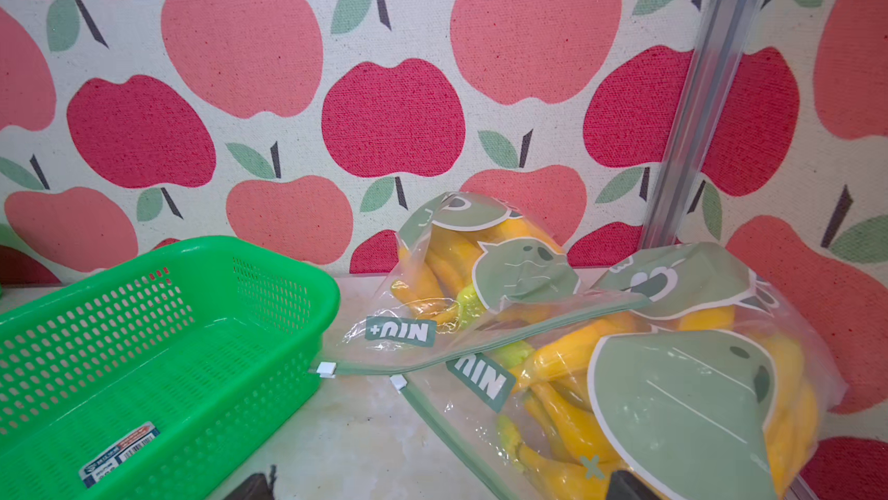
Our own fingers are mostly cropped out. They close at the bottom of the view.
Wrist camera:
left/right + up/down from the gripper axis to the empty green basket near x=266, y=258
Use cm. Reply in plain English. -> Move the gripper 18.3 cm to the left and 4.7 cm down.
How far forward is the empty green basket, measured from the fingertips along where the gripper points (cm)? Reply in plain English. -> I'd say 29.4 cm.
